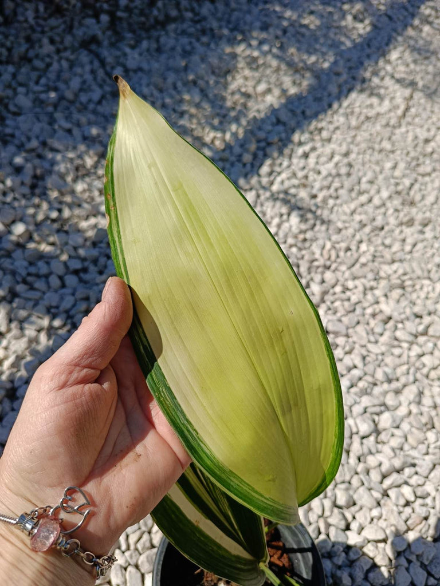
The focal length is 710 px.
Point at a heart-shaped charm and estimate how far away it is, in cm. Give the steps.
Location: (73, 507)
Edges: (72, 486), (73, 532)
Size in pixels = √((73 − 72)² + (532 − 486)²) = 46 px
Physical size ≈ 2.0 cm
Depth = focal length × physical size / size in pixels = 710 × 2.0 / 46 = 30.9 cm
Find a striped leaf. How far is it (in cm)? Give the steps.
Location: (221, 320)
Edges: (119, 78), (295, 521)
Size in pixels = √((295 − 119)² + (521 − 78)²) = 477 px
Physical size ≈ 20.9 cm
Depth = focal length × physical size / size in pixels = 710 × 20.9 / 477 = 31.1 cm
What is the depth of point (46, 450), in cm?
31.6
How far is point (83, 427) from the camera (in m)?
0.324
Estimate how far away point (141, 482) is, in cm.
33.1
